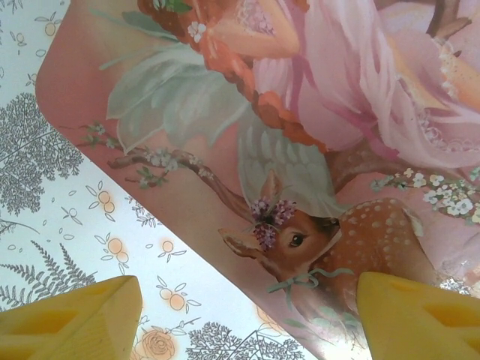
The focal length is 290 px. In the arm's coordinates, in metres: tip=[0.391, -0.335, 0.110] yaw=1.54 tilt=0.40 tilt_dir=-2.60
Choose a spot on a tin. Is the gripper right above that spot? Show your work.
Tin: at (315, 135)
Going straight down, the gripper lands at: (252, 278)
Gap right in the image ≈ 0.021 m
Gap up in the image ≈ 0.049 m
Image right, in the arm's axes = (cos(yaw), sin(yaw)) = (cos(1.54), sin(1.54)) = (0.031, 1.000)
Image up, in the arm's axes = (-sin(yaw), cos(yaw)) = (-1.000, 0.031)
Move = gap right * image right + gap up * image up = 0.021 * (0.031, 1.000) + 0.049 * (-1.000, 0.031) = (-0.048, 0.023) m
New position = tip + move = (0.391, -0.335) + (-0.048, 0.023) = (0.343, -0.312) m
Length of the move = sqrt((-0.048)^2 + 0.023^2) = 0.053 m
Lined up (within 0.02 m)? 0.053 >= 0.02, so no
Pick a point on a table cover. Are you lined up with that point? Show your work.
Table cover: at (52, 180)
Going straight down, the gripper lands at: (252, 278)
Gap right in the image ≈ -0.170 m
Gap up in the image ≈ 0.022 m
Image right, in the arm's axes = (cos(yaw), sin(yaw)) = (cos(1.54), sin(1.54)) = (0.031, 1.000)
Image up, in the arm's axes = (-sin(yaw), cos(yaw)) = (-1.000, 0.031)
Move = gap right * image right + gap up * image up = -0.170 * (0.031, 1.000) + 0.022 * (-1.000, 0.031) = (-0.027, -0.169) m
New position = tip + move = (0.391, -0.335) + (-0.027, -0.169) = (0.364, -0.504) m
Length of the move = sqrt((-0.027)^2 + (-0.169)^2) = 0.171 m
Lined up (within 0.02 m)? 0.171 >= 0.02, so no
